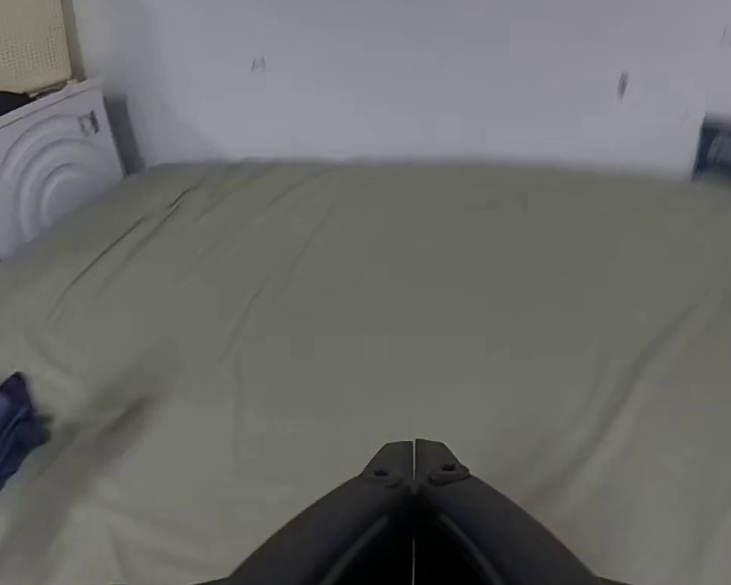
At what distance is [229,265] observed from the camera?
0.697 metres

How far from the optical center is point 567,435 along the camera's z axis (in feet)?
1.185

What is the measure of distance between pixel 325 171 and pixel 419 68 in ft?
1.164

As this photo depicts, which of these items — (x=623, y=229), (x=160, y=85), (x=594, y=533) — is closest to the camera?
(x=594, y=533)

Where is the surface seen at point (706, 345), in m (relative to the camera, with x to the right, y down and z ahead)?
(0.398, 0.071, 0.403)

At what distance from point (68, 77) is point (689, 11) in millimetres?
1964

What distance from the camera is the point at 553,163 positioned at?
0.995 metres

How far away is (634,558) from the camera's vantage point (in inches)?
10.02

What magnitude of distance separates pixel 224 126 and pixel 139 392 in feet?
3.448

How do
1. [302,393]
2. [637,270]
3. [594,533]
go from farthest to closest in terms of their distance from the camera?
[637,270]
[302,393]
[594,533]

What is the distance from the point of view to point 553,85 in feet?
2.913

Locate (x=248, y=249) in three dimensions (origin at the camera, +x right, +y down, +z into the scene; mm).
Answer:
(-203, -71, 730)

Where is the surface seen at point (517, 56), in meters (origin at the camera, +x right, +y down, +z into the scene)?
(0.351, -0.560, 0.880)

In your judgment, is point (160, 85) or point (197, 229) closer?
point (197, 229)

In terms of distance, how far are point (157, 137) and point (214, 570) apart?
1.498m

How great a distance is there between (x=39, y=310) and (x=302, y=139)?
0.844 metres

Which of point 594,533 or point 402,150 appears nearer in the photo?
point 594,533

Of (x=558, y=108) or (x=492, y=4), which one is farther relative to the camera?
(x=558, y=108)

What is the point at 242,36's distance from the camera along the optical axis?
3.565 feet

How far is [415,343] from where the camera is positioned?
0.495 metres

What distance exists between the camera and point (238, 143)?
129.8 cm

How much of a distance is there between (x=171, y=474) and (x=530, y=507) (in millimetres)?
330

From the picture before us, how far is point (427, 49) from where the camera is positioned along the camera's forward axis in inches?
37.30
